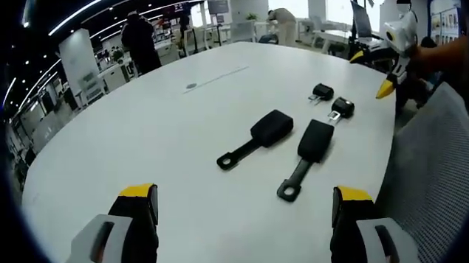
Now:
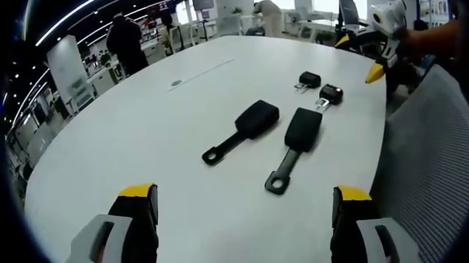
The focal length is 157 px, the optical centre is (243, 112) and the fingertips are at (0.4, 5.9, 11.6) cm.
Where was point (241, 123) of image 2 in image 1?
[256, 131]
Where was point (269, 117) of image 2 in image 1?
[284, 127]
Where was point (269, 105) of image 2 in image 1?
[284, 115]
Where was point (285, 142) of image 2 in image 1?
[298, 152]
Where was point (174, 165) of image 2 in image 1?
[187, 168]
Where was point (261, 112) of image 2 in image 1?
[276, 121]
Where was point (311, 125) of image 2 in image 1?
[323, 137]
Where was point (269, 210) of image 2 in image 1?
[279, 216]
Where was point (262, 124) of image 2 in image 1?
[277, 134]
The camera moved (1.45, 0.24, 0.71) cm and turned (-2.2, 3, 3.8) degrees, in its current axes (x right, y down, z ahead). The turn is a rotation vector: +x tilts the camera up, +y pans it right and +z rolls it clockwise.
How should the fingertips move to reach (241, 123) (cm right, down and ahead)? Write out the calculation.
Same point in image 1: (256, 131)
Lens distortion: small
Corrected for the turn = (256, 131) rotated by (2.2, -3, -3.8) degrees = (249, 124)
Parallax in x = 249 − 241 = 8 px, too small to triangulate
Depth ≈ 27.4 cm
Right of the camera = (x − centre x) × depth ÷ focal length = (241 − 243) × 27.4 ÷ 157 = -0.3 cm
Down from the camera = (y − centre y) × depth ÷ focal length = (123 − 112) × 27.4 ÷ 157 = 1.9 cm
From the fingertips = (right, down, depth) − fingertips = (-0.3, 1.9, 27.4) − (0.4, 5.9, 11.6) = (-0.7, -4.0, 15.8) cm
Between the fingers? no
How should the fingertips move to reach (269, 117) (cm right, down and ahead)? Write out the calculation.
Same point in image 1: (284, 127)
Lens distortion: small
Corrected for the turn = (284, 127) rotated by (2.2, -3, -3.8) degrees = (276, 118)
Parallax in x = 276 − 269 = 7 px, too small to triangulate
Depth ≈ 27.7 cm
Right of the camera ≈ 4.8 cm
Down from the camera ≈ 1.0 cm
From the fingertips = (right, down, depth) − fingertips = (4.8, 1.0, 27.7) − (0.4, 5.9, 11.6) = (4.4, -4.9, 16.1) cm
Between the fingers? no
